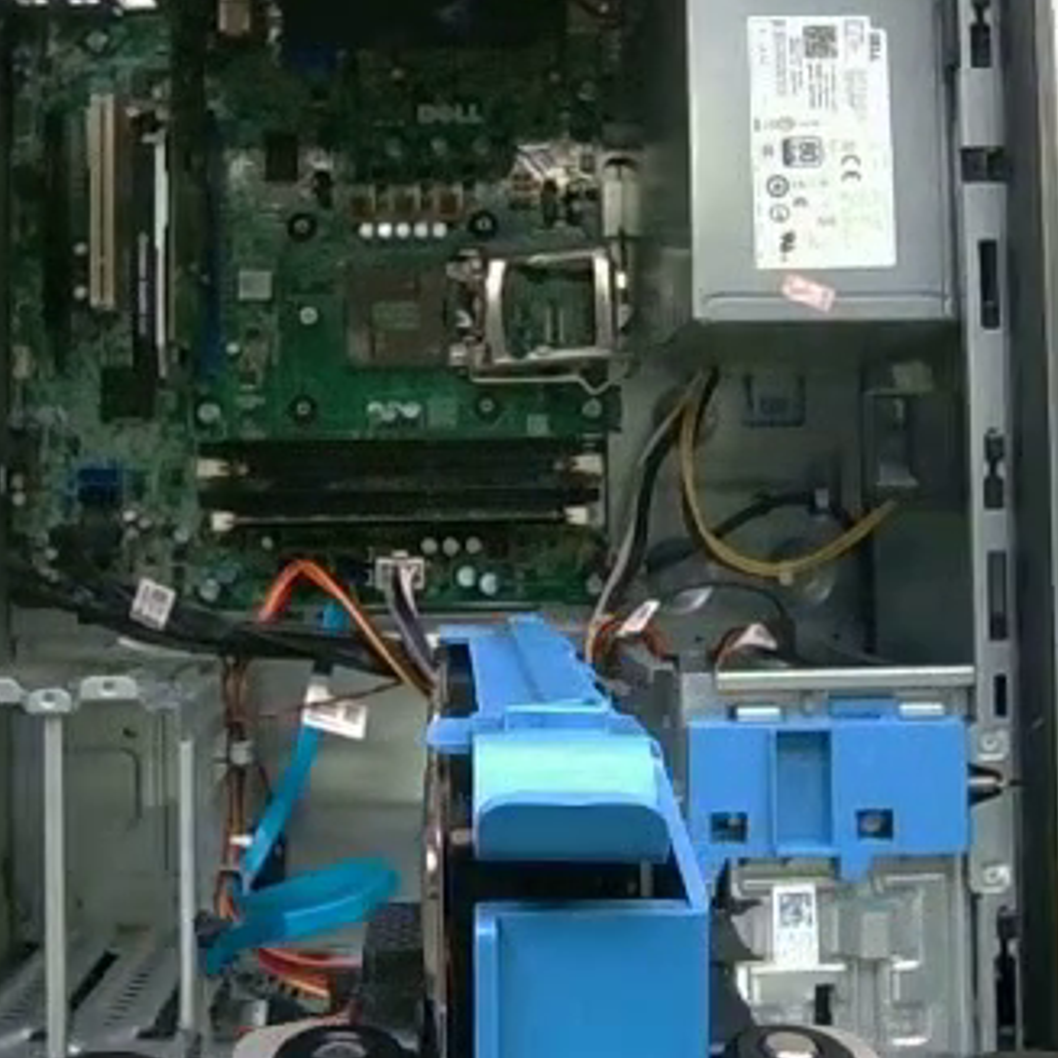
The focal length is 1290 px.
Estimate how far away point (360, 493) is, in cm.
51.3
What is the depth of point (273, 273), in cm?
52.7
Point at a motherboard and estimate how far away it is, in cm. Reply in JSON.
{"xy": [318, 286], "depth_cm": 52.7}
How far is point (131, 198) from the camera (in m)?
0.52
